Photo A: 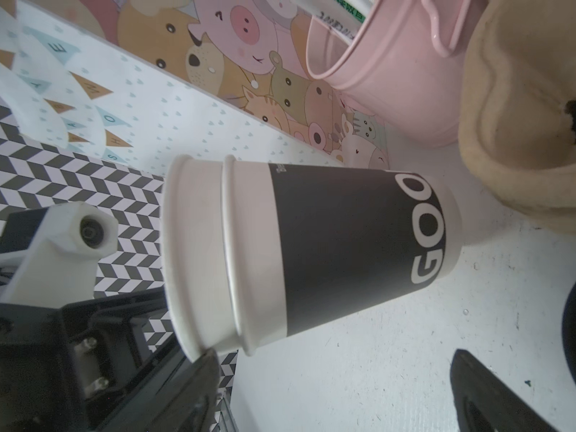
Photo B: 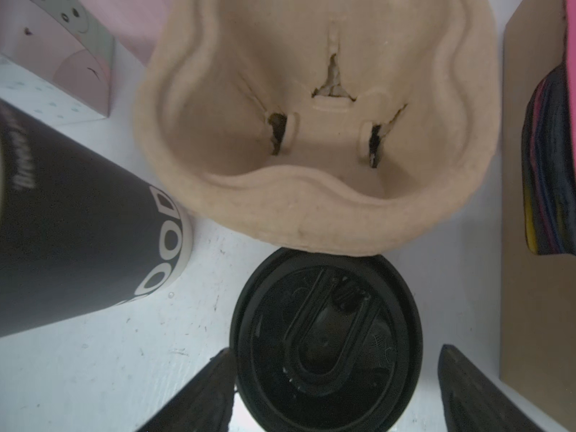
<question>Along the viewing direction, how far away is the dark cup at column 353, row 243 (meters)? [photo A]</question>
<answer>0.097</answer>
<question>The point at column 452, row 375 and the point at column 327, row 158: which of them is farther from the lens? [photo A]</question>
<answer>point at column 327, row 158</answer>
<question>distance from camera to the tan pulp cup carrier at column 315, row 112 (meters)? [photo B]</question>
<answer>0.119</answer>
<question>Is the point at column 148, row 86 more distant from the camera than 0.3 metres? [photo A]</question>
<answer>no</answer>
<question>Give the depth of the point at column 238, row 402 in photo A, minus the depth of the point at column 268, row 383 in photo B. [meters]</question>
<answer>0.415</answer>
